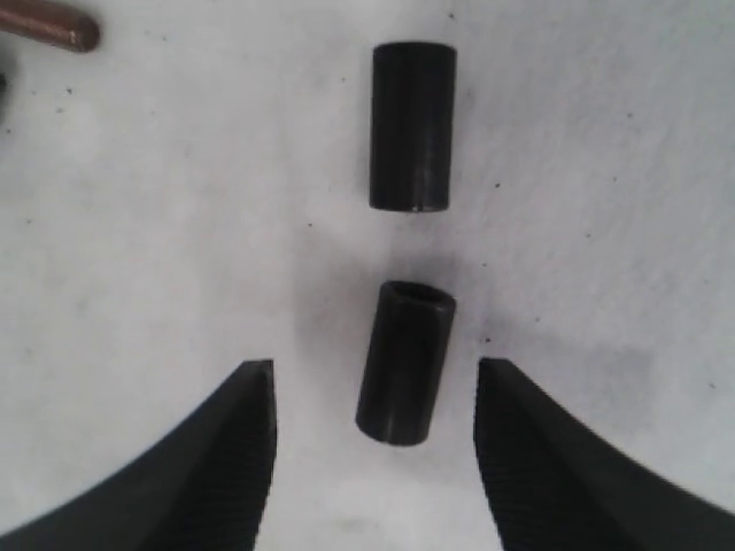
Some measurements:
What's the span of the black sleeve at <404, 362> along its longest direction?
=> 3.7 centimetres
